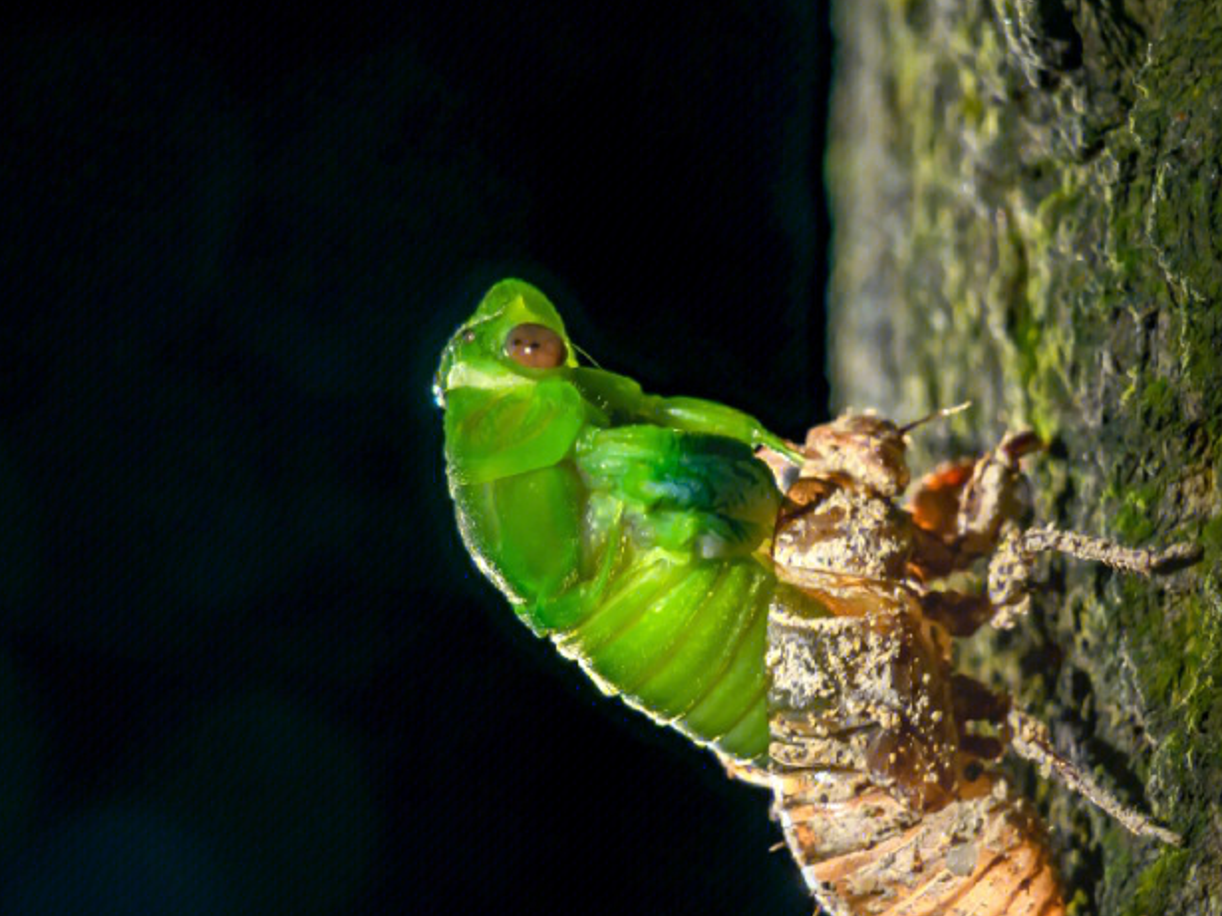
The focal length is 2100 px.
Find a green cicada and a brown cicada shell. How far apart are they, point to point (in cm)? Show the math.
Green cicada: at (616, 517), depth ≈ 10.9 cm
Brown cicada shell: at (916, 716), depth ≈ 10.2 cm
Gap across the image ≈ 1.8 cm
Depth gap = 10.9 - 10.2 = 0.7 cm
Distance = √(gap across the image² + depth gap²) = √(1.8² + 0.7²) = 1.9 cm
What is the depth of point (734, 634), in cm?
10.8
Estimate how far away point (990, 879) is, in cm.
10.0
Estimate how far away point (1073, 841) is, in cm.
10.2
